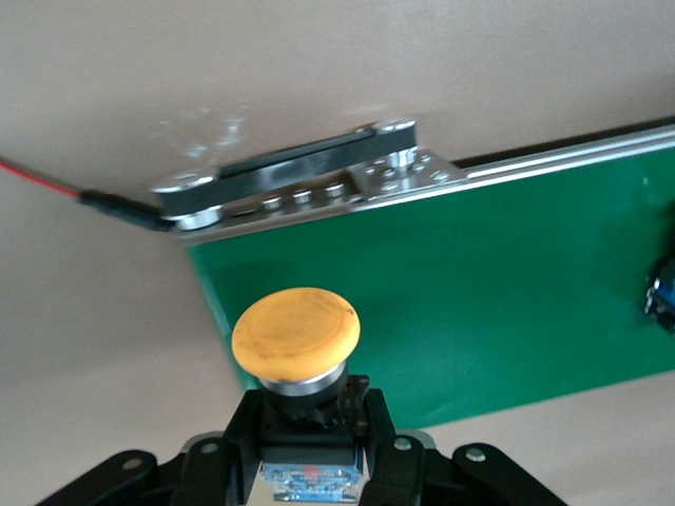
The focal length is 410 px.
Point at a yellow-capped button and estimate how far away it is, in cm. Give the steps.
Position in the image: (297, 334)
Edge pixels: (231, 341), (360, 328)
Size in the image = √((360 − 231)² + (341 − 328)²) = 130 px
Actual size ≈ 3.9 cm
Depth = focal length × actual size ÷ size in the image = 410 × 3.9 ÷ 130 = 12.3 cm
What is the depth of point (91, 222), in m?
0.24
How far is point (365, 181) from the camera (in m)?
0.19
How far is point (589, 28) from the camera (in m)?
0.23
